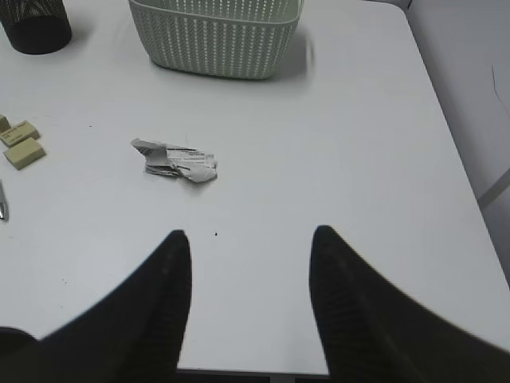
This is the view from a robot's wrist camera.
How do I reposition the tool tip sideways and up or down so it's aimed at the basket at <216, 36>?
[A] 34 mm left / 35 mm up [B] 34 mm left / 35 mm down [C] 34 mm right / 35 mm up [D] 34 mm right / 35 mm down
A
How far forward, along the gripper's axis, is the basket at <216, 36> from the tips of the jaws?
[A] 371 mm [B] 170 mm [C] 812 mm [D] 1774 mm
A
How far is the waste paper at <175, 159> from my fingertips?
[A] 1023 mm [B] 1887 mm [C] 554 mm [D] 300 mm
D
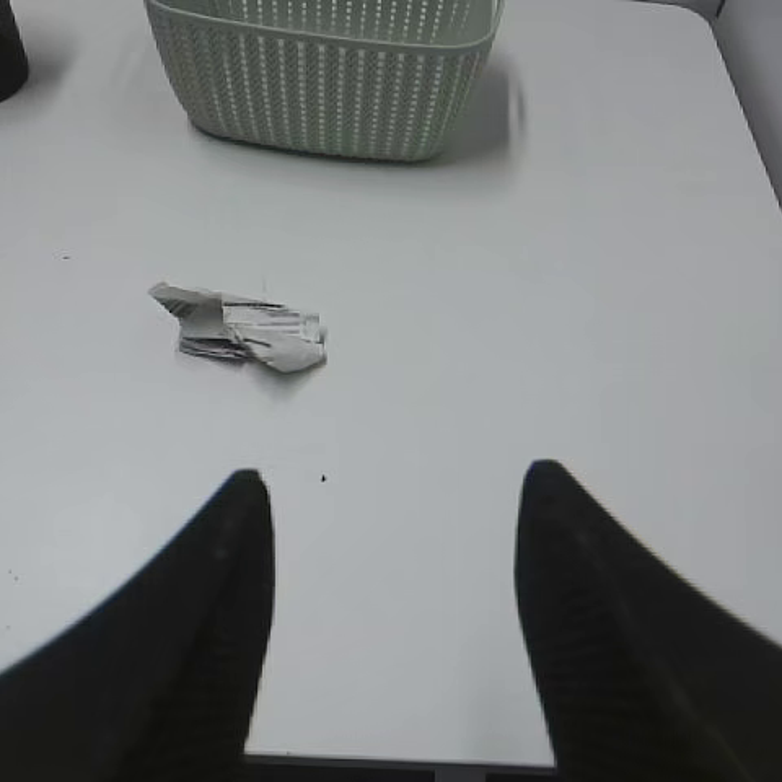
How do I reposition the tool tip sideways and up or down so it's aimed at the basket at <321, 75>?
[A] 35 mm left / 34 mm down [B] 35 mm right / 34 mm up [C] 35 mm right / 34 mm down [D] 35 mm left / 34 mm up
D
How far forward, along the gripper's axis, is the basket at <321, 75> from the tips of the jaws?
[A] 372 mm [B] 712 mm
A
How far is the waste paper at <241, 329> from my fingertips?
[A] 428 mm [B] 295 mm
B
